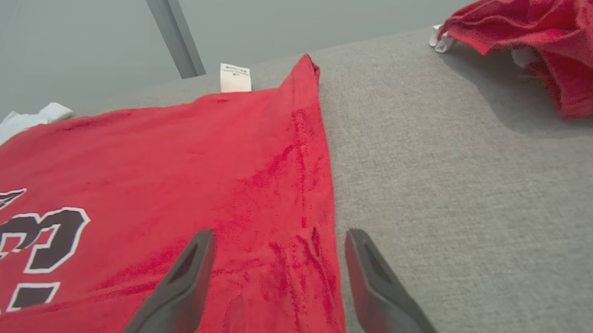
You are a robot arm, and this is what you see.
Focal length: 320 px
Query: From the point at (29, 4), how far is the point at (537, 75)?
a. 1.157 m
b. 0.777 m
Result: b. 0.777 m
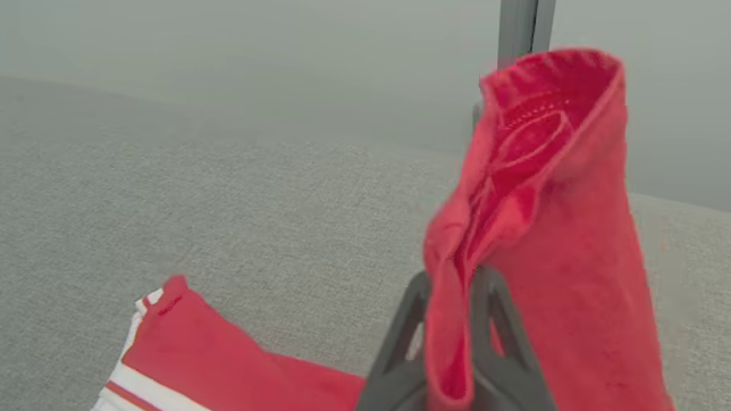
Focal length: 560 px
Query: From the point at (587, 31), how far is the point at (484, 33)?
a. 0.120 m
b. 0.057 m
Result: a. 0.120 m
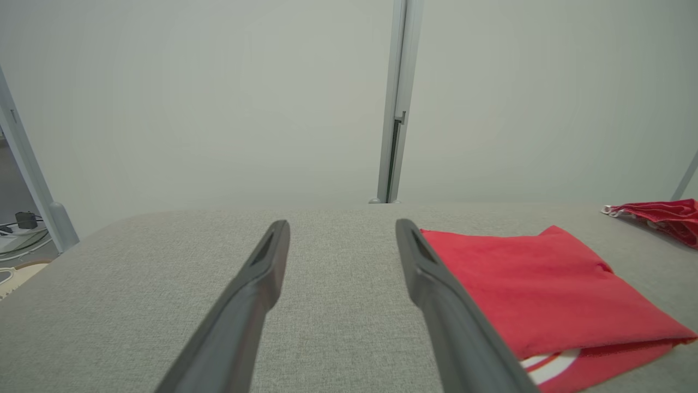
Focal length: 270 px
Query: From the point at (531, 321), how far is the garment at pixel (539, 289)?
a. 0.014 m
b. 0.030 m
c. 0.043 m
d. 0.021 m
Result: c. 0.043 m
